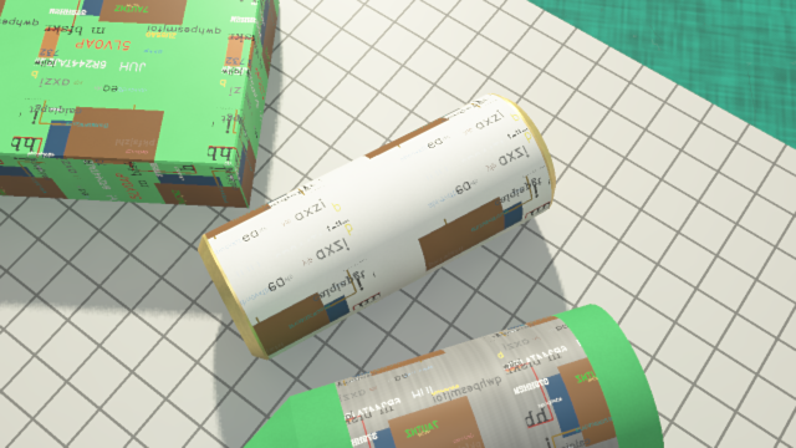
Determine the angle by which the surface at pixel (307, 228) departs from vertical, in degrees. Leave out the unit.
90
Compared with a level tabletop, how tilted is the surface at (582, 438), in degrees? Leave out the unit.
29
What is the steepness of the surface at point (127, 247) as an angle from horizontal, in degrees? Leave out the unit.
0
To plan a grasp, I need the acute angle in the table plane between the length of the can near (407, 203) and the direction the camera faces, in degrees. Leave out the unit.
61
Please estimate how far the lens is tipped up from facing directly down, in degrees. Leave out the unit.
25
